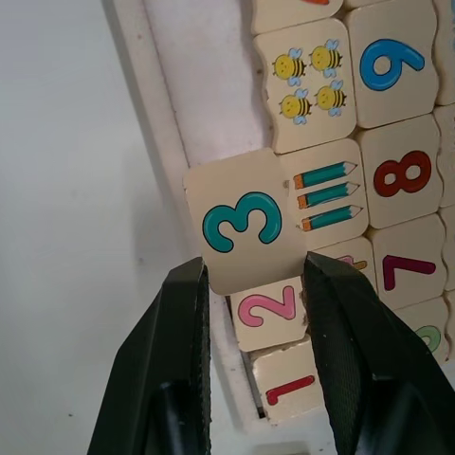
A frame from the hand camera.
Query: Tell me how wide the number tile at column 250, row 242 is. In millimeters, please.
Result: 24
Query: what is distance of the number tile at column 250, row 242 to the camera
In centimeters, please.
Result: 9.6
